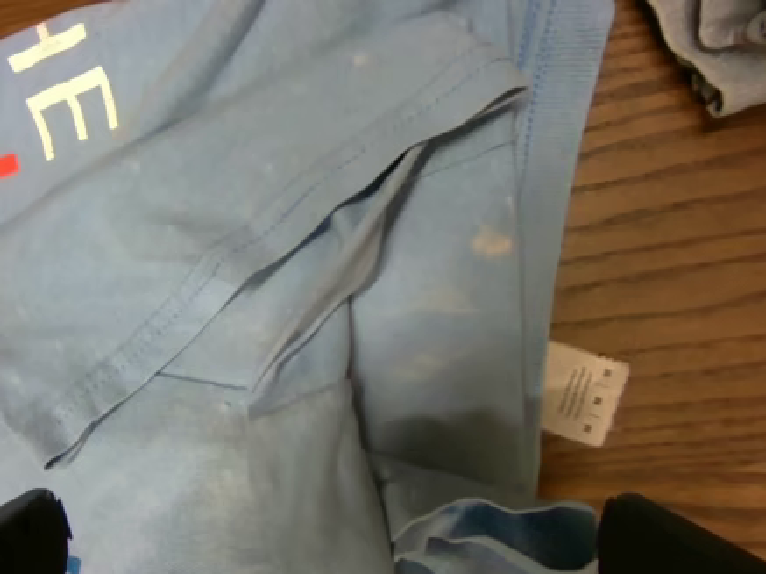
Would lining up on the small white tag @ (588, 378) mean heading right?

Yes.

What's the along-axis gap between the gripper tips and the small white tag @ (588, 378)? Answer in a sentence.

The along-axis distance from the fingertips to the small white tag @ (588, 378) works out to 0.074 meters.

